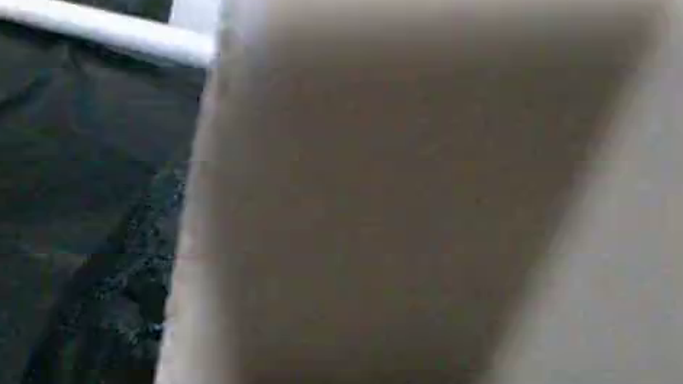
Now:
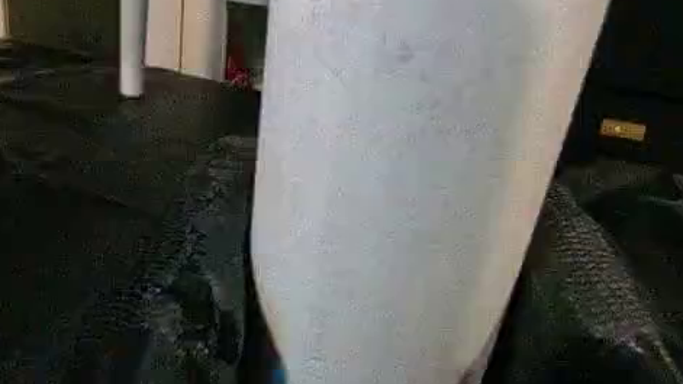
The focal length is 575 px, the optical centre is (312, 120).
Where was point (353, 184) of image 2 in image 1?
out of view
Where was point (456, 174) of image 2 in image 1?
out of view
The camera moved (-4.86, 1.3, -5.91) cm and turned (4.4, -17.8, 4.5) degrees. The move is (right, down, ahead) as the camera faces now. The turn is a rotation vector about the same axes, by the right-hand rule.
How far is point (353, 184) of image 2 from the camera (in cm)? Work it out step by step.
Match in image 1: out of view, so can't triangulate
Depth by eye ~ 6.2 cm
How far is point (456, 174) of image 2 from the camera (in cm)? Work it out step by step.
Match in image 1: out of view, so can't triangulate
Depth by eye ~ 6.0 cm
